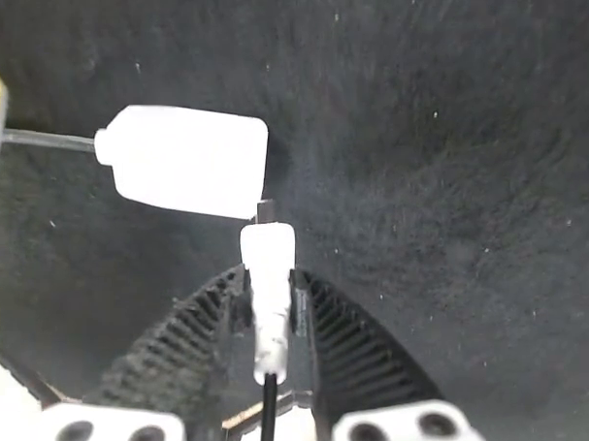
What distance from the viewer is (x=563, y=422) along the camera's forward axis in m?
0.253

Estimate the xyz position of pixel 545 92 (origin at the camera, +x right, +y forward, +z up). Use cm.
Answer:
(8.1, 14.2, 4.1)

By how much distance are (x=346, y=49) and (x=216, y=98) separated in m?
0.045

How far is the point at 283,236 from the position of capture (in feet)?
0.428

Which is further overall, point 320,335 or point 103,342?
point 103,342

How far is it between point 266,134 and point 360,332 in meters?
0.075

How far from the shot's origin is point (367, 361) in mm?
93

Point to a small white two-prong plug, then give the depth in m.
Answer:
[268, 273], 0.128 m

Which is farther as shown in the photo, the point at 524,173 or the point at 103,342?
the point at 103,342

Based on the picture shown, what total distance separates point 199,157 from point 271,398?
7.4 cm

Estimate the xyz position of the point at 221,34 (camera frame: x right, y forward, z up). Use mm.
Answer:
(-22, 134, 57)

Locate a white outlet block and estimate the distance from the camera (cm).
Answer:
(188, 172), 14.1 cm

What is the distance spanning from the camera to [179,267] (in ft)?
0.628

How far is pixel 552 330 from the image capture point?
0.686 feet

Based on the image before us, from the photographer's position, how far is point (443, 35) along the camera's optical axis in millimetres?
133

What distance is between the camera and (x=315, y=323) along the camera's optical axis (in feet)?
0.349

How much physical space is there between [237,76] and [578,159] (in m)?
0.122

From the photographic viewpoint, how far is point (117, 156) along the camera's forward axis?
0.144 metres

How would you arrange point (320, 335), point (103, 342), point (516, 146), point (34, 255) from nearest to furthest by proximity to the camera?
point (320, 335)
point (516, 146)
point (34, 255)
point (103, 342)
